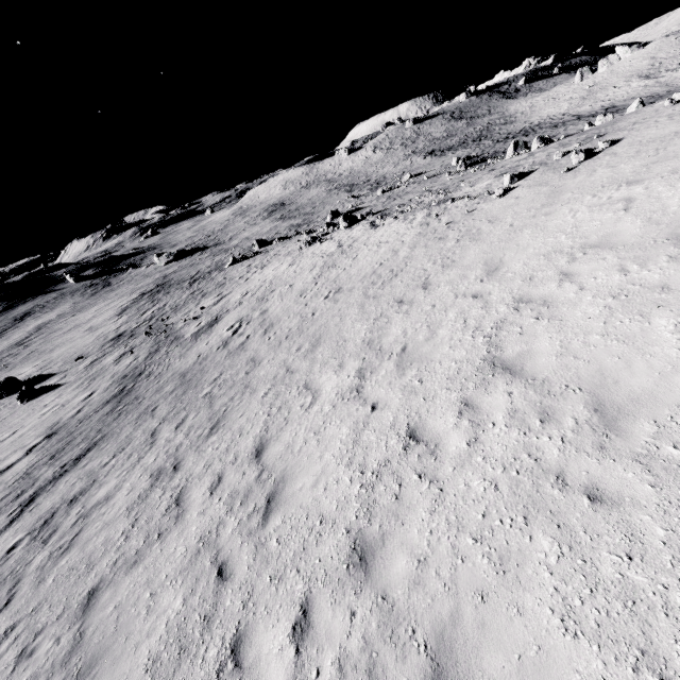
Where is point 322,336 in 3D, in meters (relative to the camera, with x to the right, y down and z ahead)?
(-0.62, -0.13, 12.05)

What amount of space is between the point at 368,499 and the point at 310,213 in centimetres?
5991

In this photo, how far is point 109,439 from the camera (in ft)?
40.7

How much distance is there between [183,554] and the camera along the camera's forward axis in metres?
6.67

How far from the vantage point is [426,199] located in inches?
951

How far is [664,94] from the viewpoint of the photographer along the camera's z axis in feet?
139

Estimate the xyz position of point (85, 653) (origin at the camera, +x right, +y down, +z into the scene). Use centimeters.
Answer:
(-434, 535, 579)

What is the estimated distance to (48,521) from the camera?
378 inches

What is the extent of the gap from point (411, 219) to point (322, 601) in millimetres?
19240

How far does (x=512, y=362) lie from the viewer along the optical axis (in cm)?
652

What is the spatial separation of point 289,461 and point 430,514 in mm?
3489

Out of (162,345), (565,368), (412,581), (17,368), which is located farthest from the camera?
(17,368)

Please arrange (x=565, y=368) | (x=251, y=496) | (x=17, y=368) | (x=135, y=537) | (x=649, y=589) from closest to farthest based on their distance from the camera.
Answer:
1. (x=649, y=589)
2. (x=565, y=368)
3. (x=251, y=496)
4. (x=135, y=537)
5. (x=17, y=368)

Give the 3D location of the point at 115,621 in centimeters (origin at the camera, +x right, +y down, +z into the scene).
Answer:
(-402, 503, 608)

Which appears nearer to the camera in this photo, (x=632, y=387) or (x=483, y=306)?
(x=632, y=387)

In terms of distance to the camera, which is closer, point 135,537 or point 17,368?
point 135,537

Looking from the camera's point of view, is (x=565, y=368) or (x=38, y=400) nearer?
(x=565, y=368)

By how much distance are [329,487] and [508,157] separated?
36.4 metres

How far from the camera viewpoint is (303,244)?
3173cm

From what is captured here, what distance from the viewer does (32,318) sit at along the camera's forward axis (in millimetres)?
63031

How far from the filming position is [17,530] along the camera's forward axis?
9.76m

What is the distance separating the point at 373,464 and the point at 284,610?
255 centimetres

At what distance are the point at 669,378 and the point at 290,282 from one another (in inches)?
716
